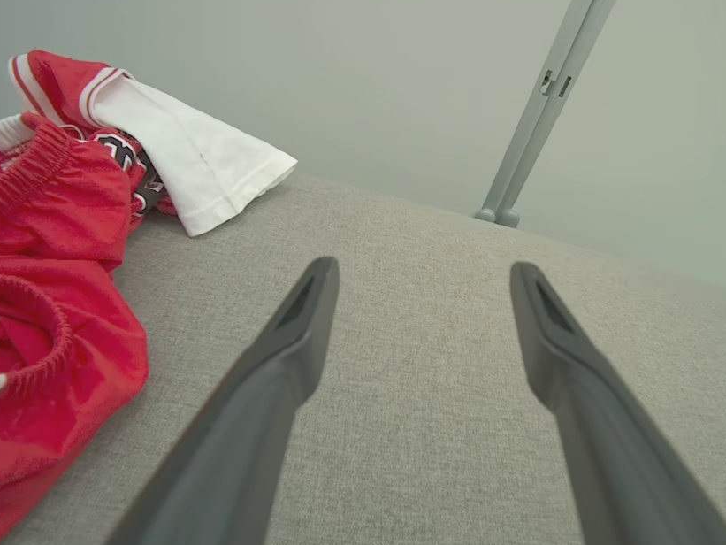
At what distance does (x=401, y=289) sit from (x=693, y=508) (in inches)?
10.47

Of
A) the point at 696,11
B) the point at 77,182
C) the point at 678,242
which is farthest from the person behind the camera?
the point at 678,242

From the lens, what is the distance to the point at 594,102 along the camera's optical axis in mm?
655

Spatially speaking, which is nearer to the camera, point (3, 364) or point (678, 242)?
point (3, 364)

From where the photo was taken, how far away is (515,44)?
603mm

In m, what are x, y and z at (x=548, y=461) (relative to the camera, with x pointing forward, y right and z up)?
(0.232, 0.103, -0.105)

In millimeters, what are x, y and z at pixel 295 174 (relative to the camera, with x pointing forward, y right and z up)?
(442, -67, 100)

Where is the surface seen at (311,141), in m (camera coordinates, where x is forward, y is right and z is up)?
(0.710, -0.083, 0.217)

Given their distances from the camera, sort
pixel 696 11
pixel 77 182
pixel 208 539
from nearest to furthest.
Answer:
pixel 208 539, pixel 77 182, pixel 696 11

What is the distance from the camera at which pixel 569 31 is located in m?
0.59

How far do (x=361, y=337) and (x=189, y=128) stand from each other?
192mm

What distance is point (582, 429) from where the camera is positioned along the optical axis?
0.07m

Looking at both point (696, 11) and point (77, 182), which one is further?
point (696, 11)

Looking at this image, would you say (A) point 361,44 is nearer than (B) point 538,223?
Yes

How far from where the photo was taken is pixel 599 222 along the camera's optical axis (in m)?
0.79

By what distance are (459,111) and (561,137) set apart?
0.625 feet

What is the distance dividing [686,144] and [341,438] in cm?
80.5

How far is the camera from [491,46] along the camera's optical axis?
0.61 m

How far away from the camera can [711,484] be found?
24.1 cm

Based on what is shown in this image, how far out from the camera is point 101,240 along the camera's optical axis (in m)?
0.22

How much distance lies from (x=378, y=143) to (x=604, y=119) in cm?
38.3

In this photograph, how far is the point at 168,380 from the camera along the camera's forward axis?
22.6 cm

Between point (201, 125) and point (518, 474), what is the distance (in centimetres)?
30.9
